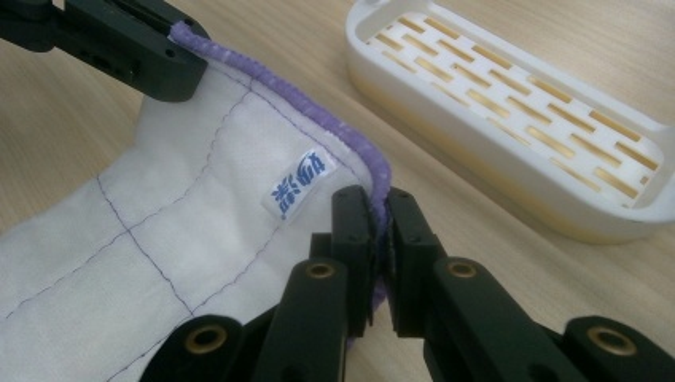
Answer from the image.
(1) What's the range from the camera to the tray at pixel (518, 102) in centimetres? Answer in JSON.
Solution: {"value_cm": 16}
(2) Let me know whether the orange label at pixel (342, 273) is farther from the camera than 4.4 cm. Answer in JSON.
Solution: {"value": null}
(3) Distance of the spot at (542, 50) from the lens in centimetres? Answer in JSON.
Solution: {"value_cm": 19}
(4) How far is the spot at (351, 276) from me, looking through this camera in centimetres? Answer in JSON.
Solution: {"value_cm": 7}
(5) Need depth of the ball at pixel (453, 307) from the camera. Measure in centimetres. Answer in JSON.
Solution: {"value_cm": null}
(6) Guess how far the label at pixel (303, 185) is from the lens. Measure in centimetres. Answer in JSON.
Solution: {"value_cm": 10}
